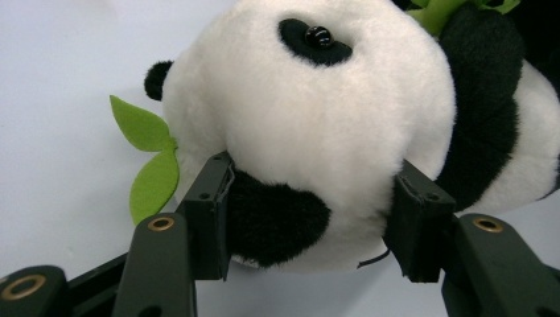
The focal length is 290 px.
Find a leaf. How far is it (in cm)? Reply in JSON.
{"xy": [155, 185], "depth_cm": 11.9}
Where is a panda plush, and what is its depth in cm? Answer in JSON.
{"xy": [313, 86], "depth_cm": 11.1}
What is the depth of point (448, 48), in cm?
13.6
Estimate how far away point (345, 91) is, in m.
0.111
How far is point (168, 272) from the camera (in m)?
0.054
